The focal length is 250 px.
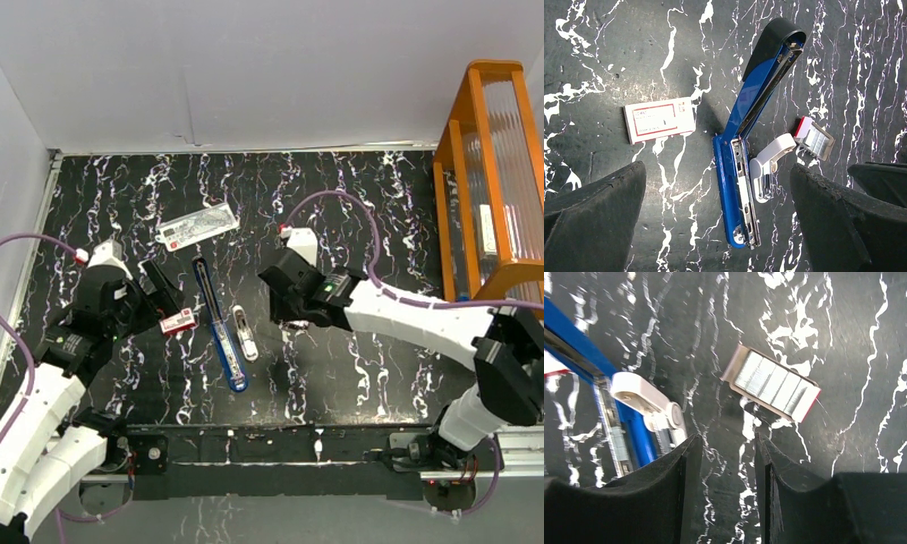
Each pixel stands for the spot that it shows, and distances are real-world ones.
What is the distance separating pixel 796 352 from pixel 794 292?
5.1cm

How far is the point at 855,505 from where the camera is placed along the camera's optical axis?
1.23 inches

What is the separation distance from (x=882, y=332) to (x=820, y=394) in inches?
2.84

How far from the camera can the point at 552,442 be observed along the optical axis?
0.965ft

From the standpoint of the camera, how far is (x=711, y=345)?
0.233 meters

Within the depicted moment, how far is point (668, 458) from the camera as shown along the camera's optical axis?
10.5 centimetres

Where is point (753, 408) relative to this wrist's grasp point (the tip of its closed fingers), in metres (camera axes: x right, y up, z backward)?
(0.027, 0.018, -0.088)

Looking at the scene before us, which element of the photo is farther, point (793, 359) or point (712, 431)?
point (712, 431)

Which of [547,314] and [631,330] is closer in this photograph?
[547,314]

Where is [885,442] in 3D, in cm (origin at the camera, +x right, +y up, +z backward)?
(14.8, -3.2, -21.7)

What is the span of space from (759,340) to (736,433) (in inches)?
3.60

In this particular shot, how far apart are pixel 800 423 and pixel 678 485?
163 millimetres

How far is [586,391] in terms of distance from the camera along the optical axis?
0.890ft

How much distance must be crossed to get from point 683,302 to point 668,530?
8.07 inches

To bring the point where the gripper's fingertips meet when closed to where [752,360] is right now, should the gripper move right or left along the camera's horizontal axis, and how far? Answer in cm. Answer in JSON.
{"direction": "right", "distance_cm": 2.3}

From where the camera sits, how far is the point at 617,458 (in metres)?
0.242

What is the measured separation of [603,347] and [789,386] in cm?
19.0

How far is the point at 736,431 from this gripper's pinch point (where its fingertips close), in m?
0.096

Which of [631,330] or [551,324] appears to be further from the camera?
[631,330]

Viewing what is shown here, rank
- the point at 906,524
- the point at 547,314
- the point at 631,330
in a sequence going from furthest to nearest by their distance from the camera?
the point at 631,330, the point at 547,314, the point at 906,524

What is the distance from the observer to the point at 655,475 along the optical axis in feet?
0.280

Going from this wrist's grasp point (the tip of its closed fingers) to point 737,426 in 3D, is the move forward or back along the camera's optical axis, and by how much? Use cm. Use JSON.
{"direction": "forward", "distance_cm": 9.4}

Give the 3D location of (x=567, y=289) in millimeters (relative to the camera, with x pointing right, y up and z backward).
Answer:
(-157, 118, -252)

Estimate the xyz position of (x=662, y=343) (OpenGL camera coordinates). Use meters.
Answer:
(-0.061, 0.062, -0.243)

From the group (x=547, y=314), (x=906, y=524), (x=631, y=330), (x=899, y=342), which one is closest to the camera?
(x=906, y=524)

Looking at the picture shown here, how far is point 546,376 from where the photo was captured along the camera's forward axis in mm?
277

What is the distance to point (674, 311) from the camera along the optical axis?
234 mm
